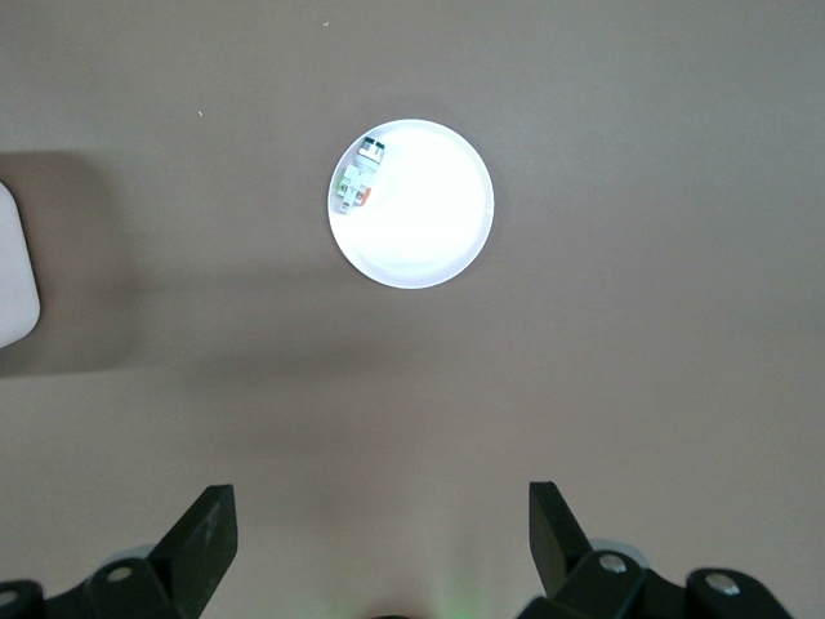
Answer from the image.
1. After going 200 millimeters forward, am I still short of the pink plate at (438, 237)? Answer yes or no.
yes
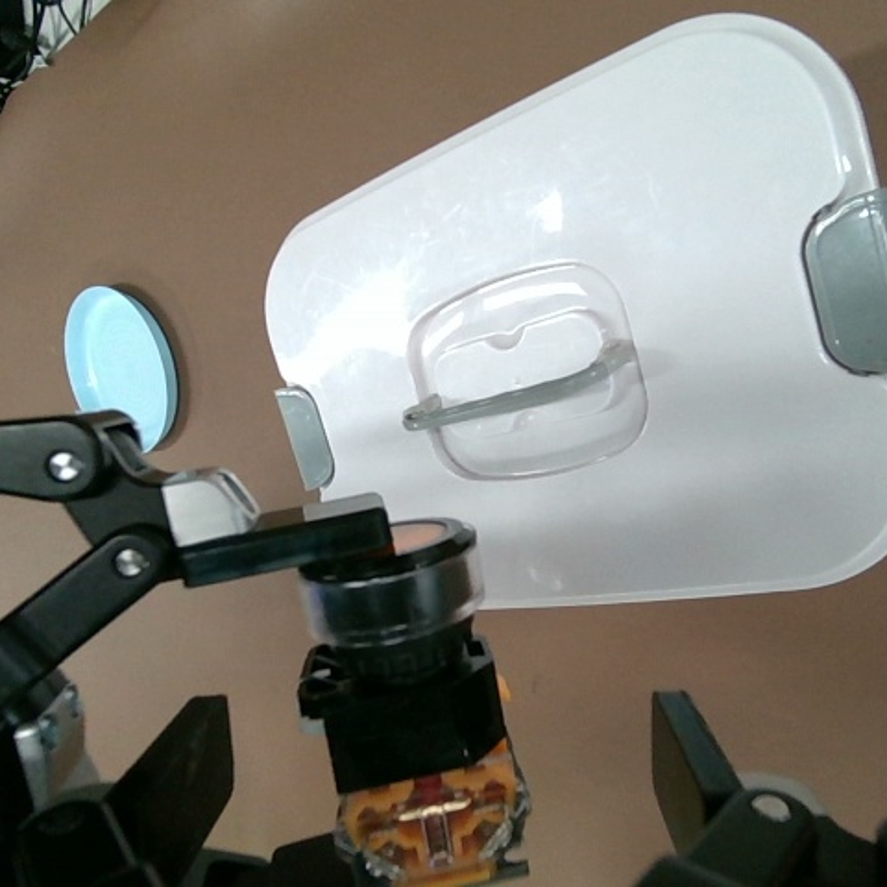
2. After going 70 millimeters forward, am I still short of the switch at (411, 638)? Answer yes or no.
no
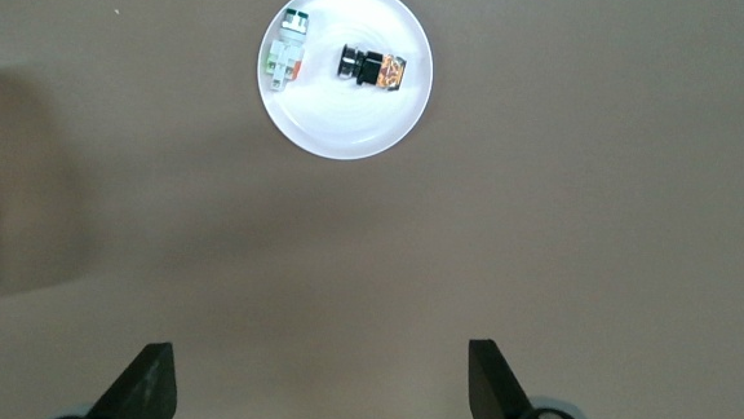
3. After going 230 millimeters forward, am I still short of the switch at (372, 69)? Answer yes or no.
yes
